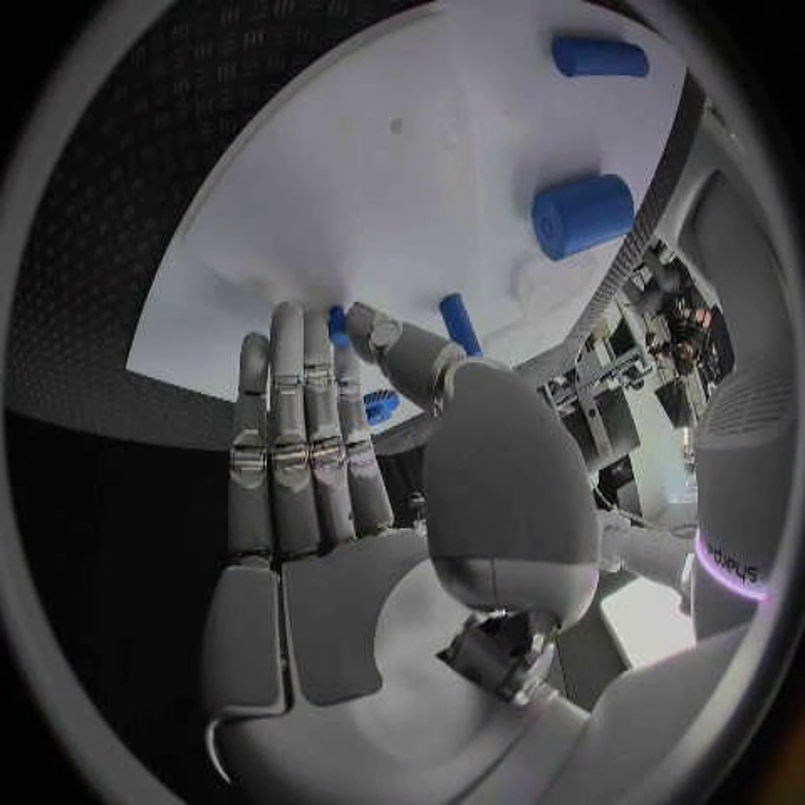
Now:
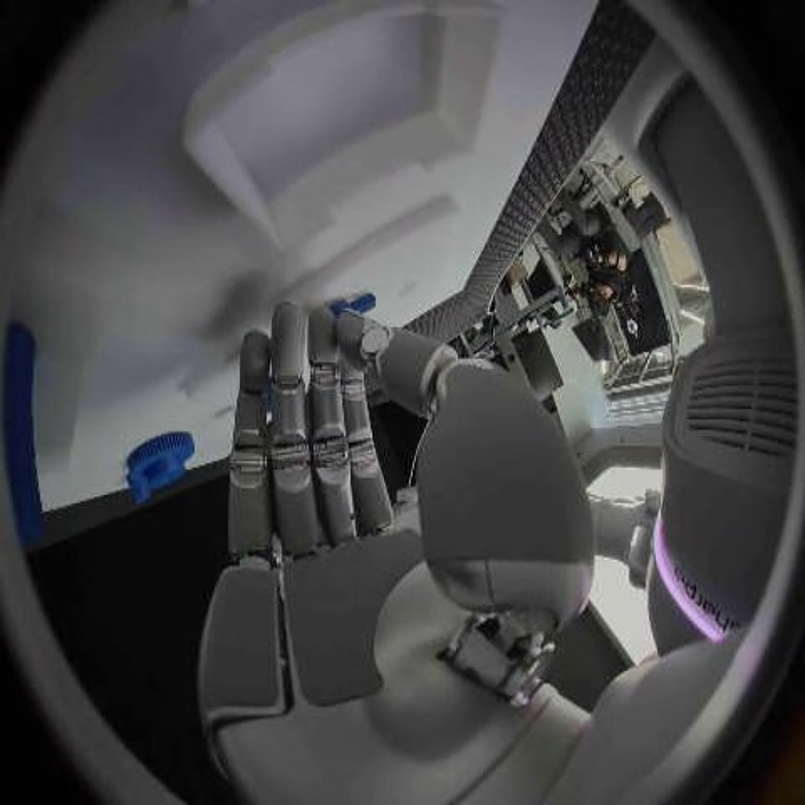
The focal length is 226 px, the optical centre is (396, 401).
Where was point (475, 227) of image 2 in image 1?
[575, 308]
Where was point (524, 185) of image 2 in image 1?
[602, 283]
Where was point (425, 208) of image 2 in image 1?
[557, 303]
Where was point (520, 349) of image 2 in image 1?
[601, 406]
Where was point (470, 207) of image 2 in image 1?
[575, 301]
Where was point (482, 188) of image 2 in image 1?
[581, 293]
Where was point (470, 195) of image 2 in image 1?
[576, 296]
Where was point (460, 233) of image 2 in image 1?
[568, 312]
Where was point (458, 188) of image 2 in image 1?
[572, 295]
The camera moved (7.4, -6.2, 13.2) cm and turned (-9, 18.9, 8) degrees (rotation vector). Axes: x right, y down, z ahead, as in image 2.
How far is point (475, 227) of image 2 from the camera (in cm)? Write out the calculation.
Same point in image 1: (575, 308)
Lens distortion: too large to triangulate
Estimated depth: about 13.4 cm
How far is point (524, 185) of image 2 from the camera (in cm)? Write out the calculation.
Same point in image 1: (602, 283)
Lens distortion: too large to triangulate
Estimated depth: about 12.0 cm
